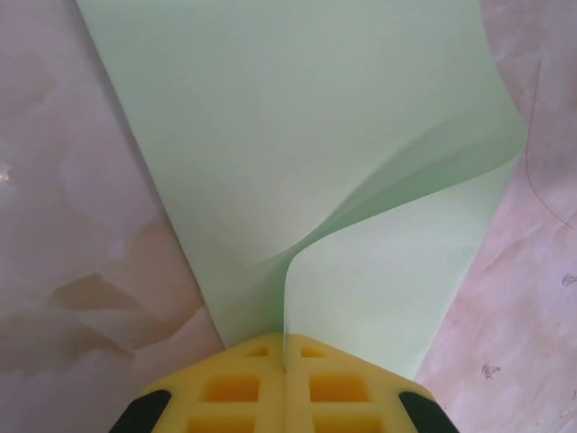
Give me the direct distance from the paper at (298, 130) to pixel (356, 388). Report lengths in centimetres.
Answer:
About 5.5 cm apart.
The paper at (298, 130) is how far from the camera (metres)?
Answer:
Estimated at 0.084 m.
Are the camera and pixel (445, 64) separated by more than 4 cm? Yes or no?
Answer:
Yes
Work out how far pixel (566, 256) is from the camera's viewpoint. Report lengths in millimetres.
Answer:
The camera is 150 mm from pixel (566, 256).
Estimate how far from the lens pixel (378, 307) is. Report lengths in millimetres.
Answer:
It's 107 mm away.
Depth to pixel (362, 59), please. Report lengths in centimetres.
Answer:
8.8 cm.
